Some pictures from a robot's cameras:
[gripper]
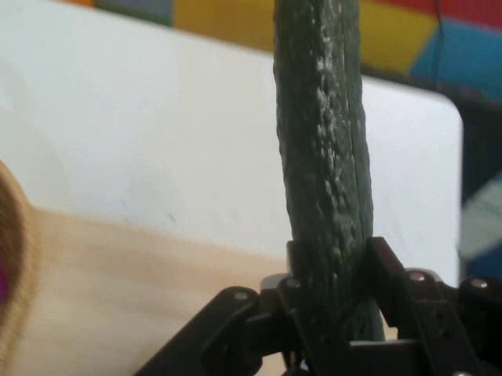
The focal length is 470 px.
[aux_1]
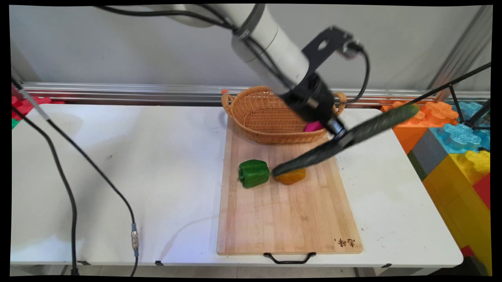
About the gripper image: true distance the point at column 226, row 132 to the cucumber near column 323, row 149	31.7 centimeters
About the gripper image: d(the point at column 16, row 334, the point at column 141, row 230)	12.2 centimeters
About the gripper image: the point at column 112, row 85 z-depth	47.3 centimeters
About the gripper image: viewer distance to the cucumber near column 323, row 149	16.1 centimeters
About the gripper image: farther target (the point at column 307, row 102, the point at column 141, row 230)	the point at column 141, row 230
